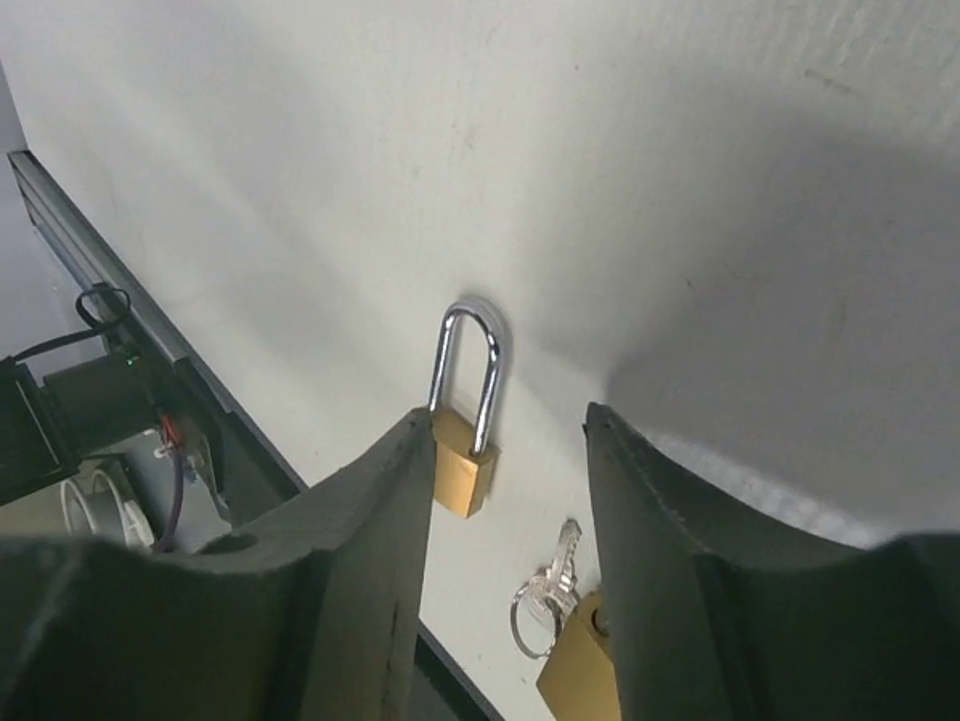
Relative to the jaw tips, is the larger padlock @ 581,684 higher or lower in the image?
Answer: lower
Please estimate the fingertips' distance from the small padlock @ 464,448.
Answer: 4.7 centimetres
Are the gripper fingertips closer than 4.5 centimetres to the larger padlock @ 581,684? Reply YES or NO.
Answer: NO
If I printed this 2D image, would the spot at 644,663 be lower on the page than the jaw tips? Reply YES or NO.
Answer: YES
